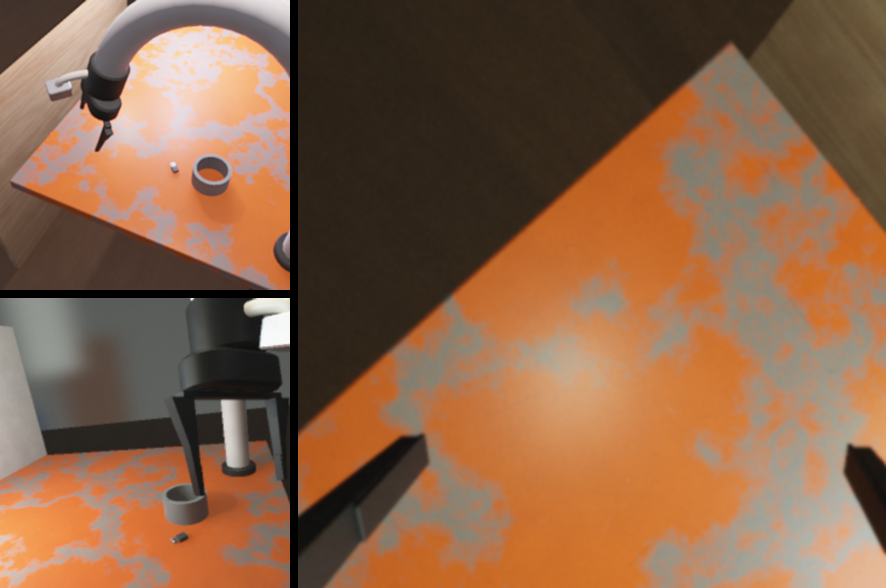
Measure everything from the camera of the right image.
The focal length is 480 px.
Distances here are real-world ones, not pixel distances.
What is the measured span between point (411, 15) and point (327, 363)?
636mm

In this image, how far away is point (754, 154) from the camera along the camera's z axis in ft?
0.99

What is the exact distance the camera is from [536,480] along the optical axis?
0.31 metres

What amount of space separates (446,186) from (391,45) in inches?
10.16

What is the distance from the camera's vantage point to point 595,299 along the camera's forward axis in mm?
304

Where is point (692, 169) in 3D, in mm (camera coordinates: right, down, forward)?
(66, -80, 303)

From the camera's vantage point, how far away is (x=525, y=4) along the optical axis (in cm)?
93.2

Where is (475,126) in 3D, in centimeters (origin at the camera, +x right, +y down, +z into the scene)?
(-20.1, -30.6, 93.7)

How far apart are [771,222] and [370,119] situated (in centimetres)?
84.3

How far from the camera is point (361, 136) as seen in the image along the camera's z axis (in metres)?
0.94

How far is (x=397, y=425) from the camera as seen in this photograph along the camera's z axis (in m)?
0.30

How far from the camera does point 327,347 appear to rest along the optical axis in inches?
37.13

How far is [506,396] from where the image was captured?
30.5cm

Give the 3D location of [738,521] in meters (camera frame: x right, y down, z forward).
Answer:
(0.100, 0.154, 0.309)

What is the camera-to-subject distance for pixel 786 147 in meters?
0.30
